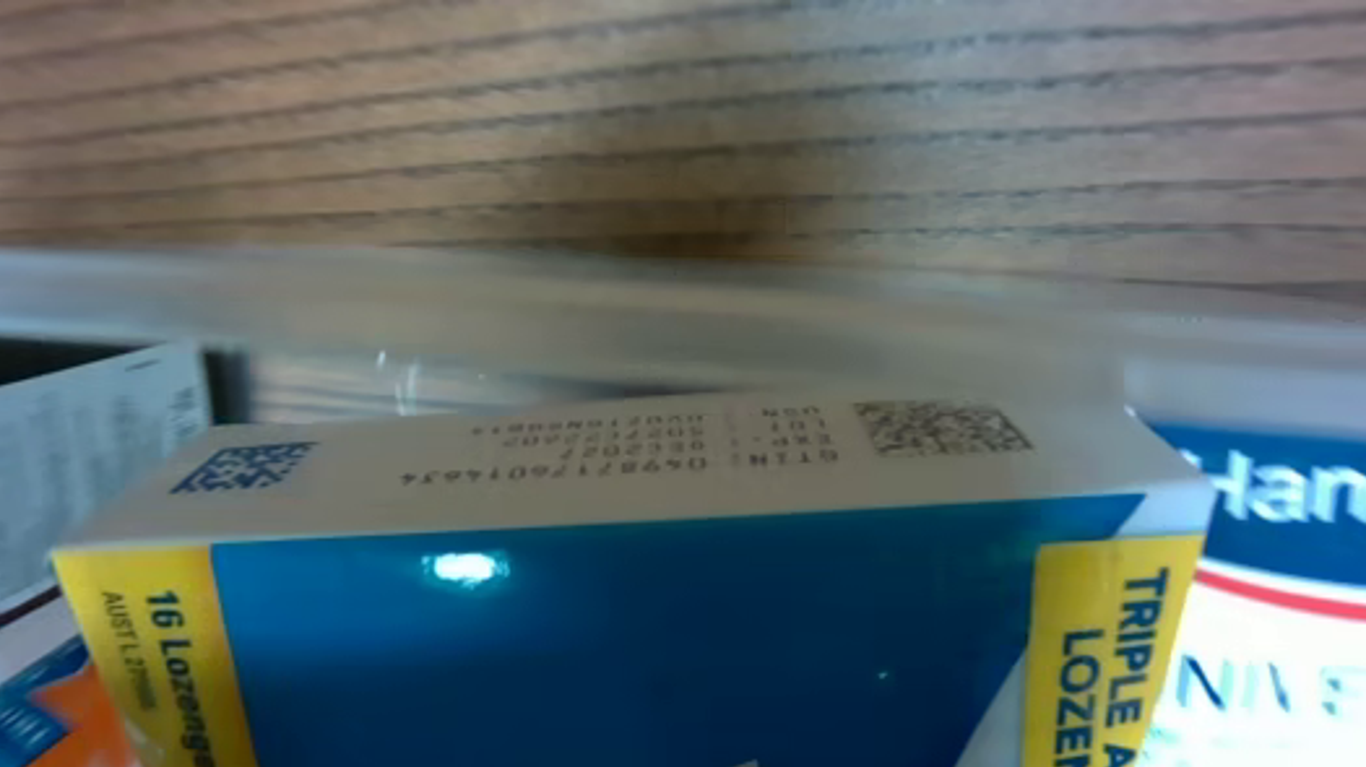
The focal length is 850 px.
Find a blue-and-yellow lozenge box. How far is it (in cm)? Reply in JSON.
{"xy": [651, 703], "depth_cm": 5.9}
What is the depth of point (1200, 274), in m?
0.135
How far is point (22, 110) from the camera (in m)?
0.164
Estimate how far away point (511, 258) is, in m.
0.155
